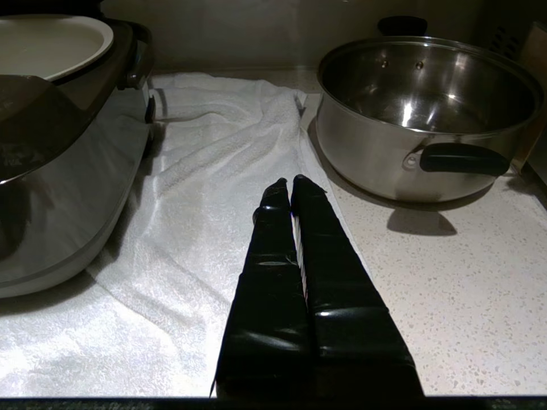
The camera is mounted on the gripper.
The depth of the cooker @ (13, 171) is 233 mm.
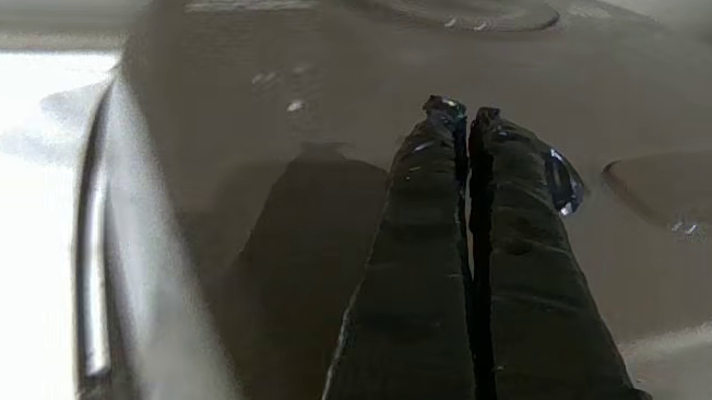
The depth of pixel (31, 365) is 422 mm.
